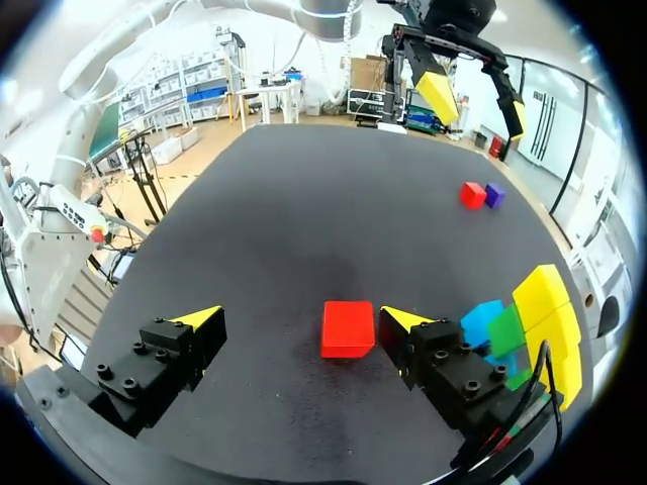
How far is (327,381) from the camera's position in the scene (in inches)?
4.48

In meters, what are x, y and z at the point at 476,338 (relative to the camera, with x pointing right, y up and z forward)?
(0.125, -0.078, 0.110)

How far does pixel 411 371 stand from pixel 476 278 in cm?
16.7

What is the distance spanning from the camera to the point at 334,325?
11.4cm

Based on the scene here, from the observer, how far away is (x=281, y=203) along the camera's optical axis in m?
0.245

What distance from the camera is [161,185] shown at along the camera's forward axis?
6.016 ft

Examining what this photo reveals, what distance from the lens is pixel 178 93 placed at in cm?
316.6

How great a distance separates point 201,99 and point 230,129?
1428 millimetres

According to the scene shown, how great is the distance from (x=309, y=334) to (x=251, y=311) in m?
0.047

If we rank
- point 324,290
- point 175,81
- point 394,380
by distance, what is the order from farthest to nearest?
1. point 175,81
2. point 324,290
3. point 394,380

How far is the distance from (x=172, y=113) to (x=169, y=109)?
140 millimetres

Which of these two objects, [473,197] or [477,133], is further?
[477,133]

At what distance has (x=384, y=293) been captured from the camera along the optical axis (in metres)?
0.161

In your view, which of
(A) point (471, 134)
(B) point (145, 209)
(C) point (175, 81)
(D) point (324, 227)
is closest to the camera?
(D) point (324, 227)

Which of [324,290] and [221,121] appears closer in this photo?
[324,290]

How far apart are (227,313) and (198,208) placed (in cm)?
15.2

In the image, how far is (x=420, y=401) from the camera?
9.6 cm

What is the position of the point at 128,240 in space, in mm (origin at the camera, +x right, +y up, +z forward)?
(-1422, -44, 1233)

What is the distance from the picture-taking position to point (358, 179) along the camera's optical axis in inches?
11.32

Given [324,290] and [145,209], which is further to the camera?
[145,209]

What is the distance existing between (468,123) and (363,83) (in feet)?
8.553

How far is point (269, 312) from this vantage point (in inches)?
5.90

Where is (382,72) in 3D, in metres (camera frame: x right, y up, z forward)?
(1.246, 2.807, 2.722)
